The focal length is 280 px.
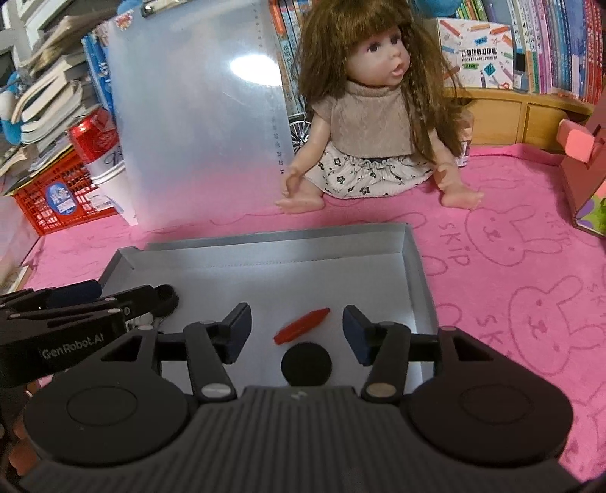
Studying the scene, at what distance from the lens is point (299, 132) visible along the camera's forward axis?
1.049ft

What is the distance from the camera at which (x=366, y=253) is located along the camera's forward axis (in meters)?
0.234

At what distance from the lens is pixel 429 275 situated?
0.704 ft

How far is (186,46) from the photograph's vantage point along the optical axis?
0.274m

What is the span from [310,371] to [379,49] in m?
0.265

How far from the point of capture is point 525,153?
0.978ft

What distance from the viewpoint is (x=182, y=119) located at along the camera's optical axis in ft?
1.029

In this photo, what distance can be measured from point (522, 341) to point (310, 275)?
18.2cm

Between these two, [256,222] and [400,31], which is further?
[256,222]

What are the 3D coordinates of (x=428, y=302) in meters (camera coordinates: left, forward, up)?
(-0.081, 0.162, -0.039)

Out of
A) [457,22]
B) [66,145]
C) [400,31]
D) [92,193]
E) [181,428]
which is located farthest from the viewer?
[92,193]

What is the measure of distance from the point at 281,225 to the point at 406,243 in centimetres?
13.7

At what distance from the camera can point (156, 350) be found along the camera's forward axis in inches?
2.88

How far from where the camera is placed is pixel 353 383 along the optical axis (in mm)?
163

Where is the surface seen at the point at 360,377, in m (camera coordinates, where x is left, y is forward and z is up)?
(-0.039, 0.164, -0.088)

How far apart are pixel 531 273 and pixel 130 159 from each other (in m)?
0.470

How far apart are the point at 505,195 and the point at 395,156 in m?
0.141

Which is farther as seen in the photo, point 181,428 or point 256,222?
point 256,222

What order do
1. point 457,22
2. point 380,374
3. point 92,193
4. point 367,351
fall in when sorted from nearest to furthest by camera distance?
point 380,374
point 367,351
point 457,22
point 92,193

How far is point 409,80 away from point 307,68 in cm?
10.4

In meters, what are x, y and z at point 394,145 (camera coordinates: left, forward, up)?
(-0.099, 0.274, 0.100)

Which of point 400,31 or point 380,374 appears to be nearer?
point 380,374

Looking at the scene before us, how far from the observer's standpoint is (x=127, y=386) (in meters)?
0.050
